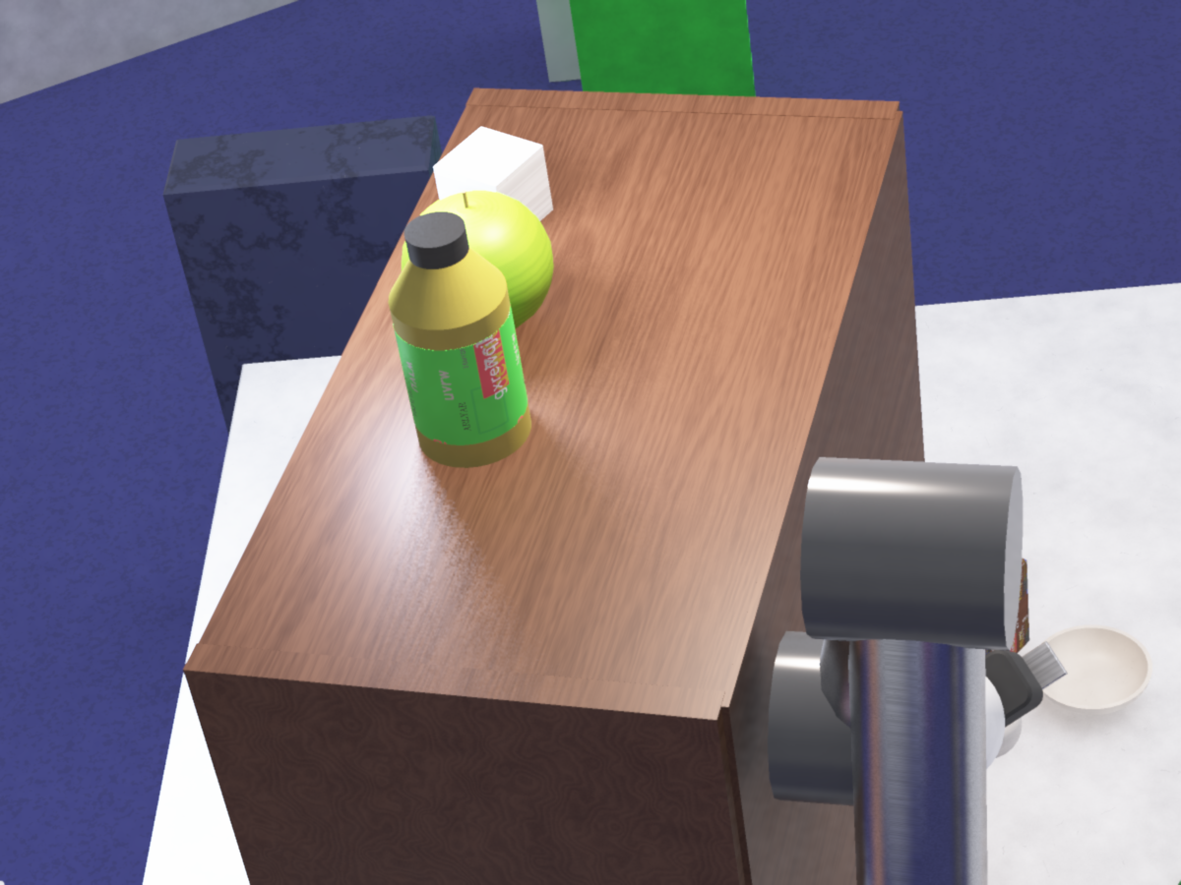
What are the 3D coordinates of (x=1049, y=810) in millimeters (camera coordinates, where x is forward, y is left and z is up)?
(1821, -304, -244)

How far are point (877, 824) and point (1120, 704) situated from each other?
669mm

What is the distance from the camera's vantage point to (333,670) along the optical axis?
1.281 metres

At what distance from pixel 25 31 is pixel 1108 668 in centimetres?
288.1

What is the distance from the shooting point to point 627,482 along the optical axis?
1359mm

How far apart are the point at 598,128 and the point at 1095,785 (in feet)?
1.890

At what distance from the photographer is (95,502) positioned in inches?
142.20

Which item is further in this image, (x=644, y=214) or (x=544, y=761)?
(x=644, y=214)

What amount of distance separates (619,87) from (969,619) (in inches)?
114.47

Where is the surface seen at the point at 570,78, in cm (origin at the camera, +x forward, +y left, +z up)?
(425.0, 3.1, 56.4)

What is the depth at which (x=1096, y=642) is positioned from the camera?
191.7 centimetres

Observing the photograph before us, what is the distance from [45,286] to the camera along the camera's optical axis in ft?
13.152

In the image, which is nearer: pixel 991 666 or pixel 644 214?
pixel 991 666

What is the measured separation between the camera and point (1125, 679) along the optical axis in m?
1.897

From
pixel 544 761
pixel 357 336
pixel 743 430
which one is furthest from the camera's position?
pixel 357 336

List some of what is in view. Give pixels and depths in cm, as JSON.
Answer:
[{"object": "bottle", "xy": [458, 347], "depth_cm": 133.4}]

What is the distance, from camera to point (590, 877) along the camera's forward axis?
1.320m

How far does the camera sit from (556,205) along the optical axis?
1.551m
